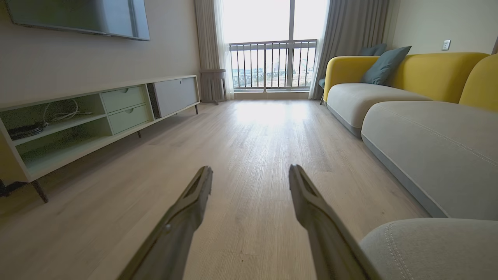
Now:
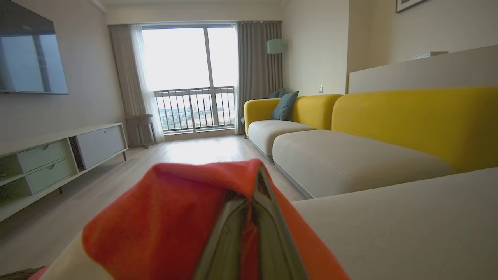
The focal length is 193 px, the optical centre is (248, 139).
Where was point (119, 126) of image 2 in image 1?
[193, 78]
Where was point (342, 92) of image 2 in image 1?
[487, 51]
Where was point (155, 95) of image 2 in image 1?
[229, 48]
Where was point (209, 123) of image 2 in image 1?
[281, 84]
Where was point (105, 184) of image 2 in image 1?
[178, 133]
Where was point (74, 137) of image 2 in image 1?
[152, 84]
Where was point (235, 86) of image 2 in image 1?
[318, 39]
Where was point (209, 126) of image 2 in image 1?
[281, 86]
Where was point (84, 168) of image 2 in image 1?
[159, 116]
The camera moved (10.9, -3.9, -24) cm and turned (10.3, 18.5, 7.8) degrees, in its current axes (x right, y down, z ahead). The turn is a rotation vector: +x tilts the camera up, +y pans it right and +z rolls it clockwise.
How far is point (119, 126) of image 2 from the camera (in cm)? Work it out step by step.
In image 1: (193, 78)
Lens distortion: small
With the camera's turn undone = (193, 78) rotated by (-10.3, -18.5, -7.8) degrees = (113, 121)
Parallax in x = 113 − 119 = -6 px, too small to triangulate
Depth by eye ≈ 241.0 cm
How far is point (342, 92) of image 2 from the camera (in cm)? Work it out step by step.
In image 1: (487, 51)
Lens distortion: too large to triangulate
Depth by eye ≈ 218.3 cm
